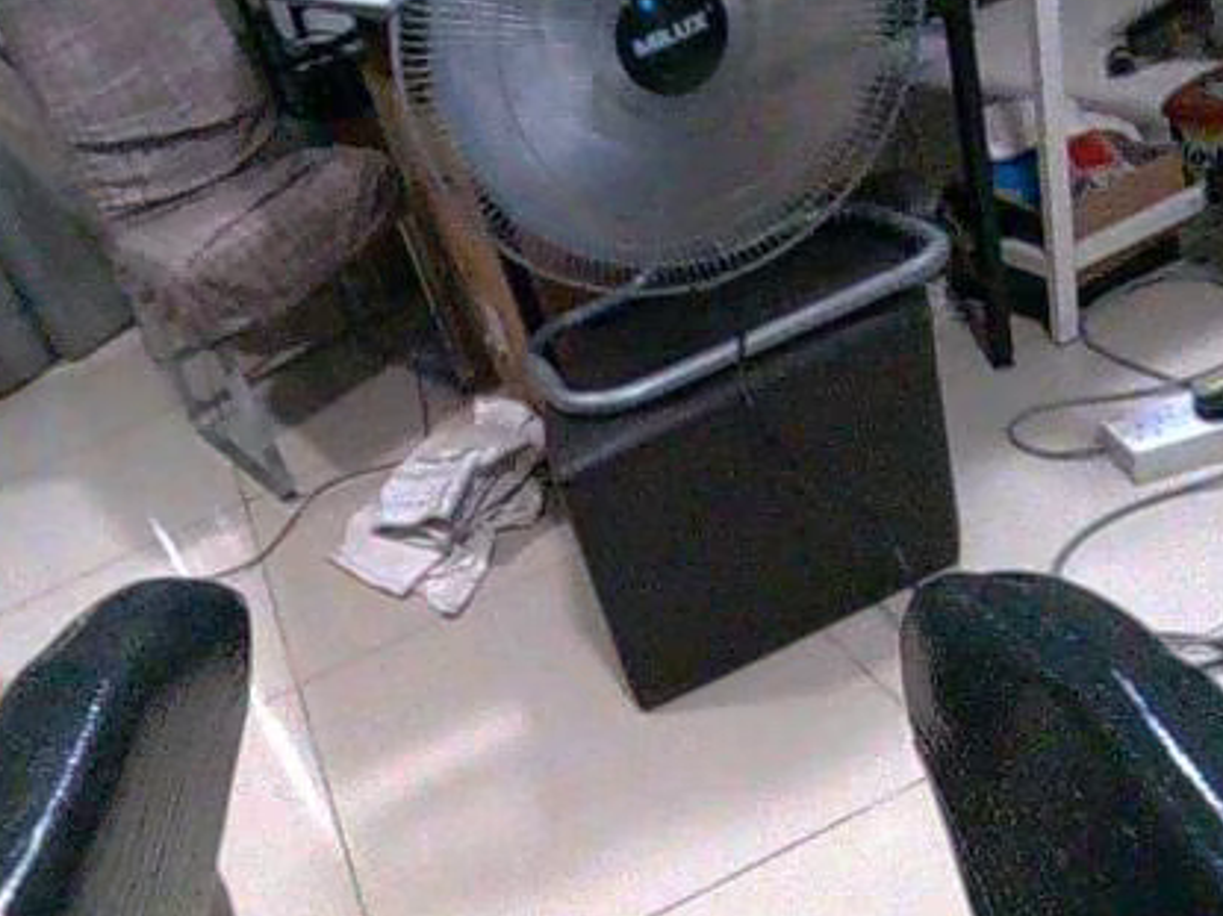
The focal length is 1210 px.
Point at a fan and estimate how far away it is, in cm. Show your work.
Pixel: (661, 10)
Edges: (408, 110), (897, 110)
Apparent size = 897 - 408 = 489 px
Physical size ~ 41.8 cm
Distance = focal length * physical size / apparent size = 1210 * 41.8 / 489 = 103.4 cm
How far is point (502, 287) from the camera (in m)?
1.39
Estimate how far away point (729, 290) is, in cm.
112.7
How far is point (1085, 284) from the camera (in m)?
1.46
